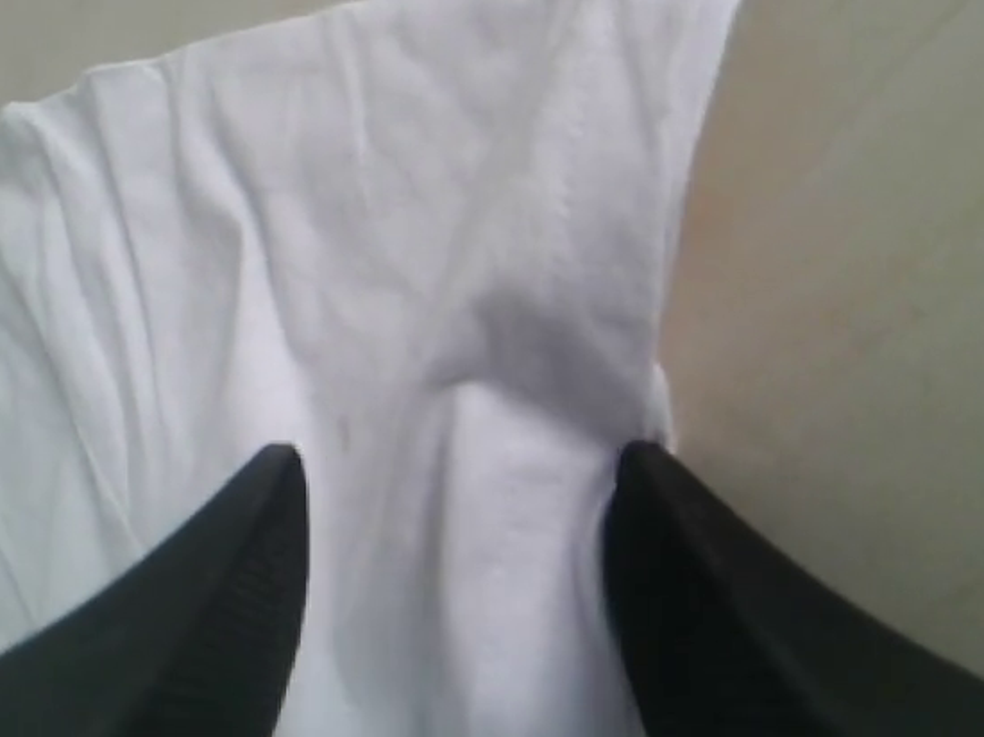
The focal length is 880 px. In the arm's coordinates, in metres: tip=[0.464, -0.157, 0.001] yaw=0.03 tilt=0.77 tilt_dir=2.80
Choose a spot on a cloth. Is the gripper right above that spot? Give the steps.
Cloth: pixel (267, 288)
Going straight down, the gripper lands at: (545, 479)
Gap right in the picture ≈ -0.078 m
Gap up in the picture ≈ 0.021 m
Picture right, in the arm's axes = (cos(yaw), sin(yaw)) = (cos(0.03), sin(0.03)) = (1.000, 0.030)
Picture up, in the arm's axes = (-sin(yaw), cos(yaw)) = (-0.030, 1.000)
Move = gap right × picture right + gap up × picture up = -0.078 × (1.000, 0.030) + 0.021 × (-0.030, 1.000) = (-0.079, 0.019) m
Goal = tip + move = (0.464, -0.157) + (-0.079, 0.019) = (0.385, -0.138) m
Length of the move = √((-0.079)² + 0.019²) = 0.081 m
Lined up (within 0.02 m)? 0.081 ≥ 0.02, so no
